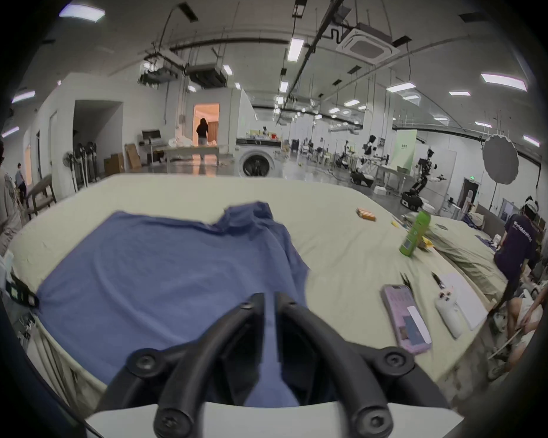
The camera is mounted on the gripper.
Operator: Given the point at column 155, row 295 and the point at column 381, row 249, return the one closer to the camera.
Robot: point at column 155, row 295
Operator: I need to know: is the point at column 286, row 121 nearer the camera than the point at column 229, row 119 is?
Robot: no
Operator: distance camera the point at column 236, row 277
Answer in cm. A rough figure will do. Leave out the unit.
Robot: 30
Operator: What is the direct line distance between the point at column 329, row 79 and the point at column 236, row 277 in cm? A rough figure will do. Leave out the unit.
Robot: 1003
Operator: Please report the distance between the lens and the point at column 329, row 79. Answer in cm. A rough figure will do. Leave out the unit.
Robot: 640
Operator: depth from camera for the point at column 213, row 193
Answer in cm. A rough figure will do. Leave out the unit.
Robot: 72
